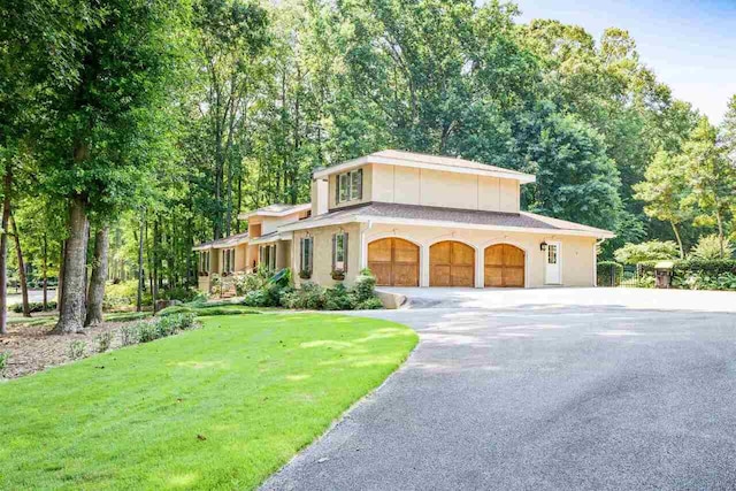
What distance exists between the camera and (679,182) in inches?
1243

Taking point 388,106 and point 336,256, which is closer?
point 336,256

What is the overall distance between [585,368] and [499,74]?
3629 cm

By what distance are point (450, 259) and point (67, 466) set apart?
19516 millimetres

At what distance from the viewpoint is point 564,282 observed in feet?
81.7

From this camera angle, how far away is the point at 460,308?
14906 mm

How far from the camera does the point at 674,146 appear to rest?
45156 mm

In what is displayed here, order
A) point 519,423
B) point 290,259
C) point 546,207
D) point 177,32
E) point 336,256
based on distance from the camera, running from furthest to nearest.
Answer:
point 546,207
point 290,259
point 336,256
point 177,32
point 519,423

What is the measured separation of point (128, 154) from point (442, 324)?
9150 mm

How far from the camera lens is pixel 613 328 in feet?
32.8

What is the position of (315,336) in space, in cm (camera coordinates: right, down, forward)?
(-96, 167, 1005)

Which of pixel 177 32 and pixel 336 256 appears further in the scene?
pixel 336 256

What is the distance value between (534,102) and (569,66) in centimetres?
719

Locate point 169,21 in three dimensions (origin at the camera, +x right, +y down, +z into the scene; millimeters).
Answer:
(-5174, -5849, 14227)

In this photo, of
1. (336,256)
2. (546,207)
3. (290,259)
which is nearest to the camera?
(336,256)

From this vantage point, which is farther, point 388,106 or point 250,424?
point 388,106

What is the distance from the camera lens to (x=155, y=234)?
1516 inches

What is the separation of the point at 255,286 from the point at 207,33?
648 inches

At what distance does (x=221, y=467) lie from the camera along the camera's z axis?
156 inches

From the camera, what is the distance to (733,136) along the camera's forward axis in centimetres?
2889

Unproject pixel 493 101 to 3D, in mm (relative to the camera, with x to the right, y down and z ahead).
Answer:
(9414, -10747, 40781)

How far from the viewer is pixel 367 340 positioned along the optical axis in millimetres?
9219

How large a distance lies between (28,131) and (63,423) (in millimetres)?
10945
